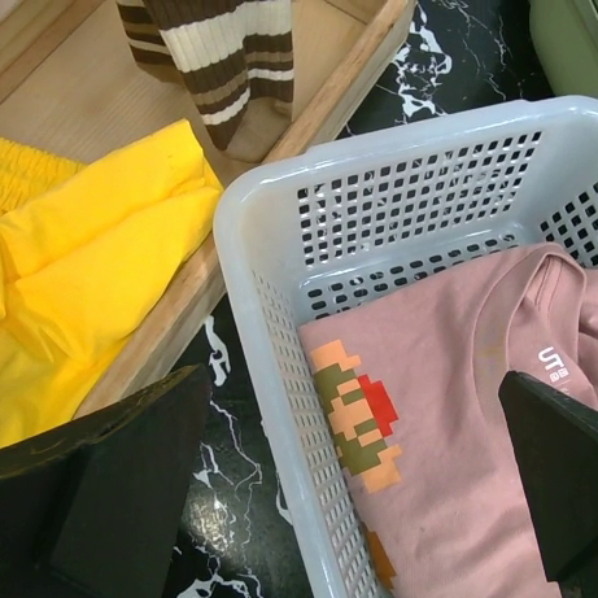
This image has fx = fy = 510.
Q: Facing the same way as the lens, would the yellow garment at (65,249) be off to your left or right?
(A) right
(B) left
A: (B) left
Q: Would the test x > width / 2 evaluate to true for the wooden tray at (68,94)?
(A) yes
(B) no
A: (B) no
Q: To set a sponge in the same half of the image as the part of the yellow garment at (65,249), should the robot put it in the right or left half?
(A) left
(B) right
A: (A) left
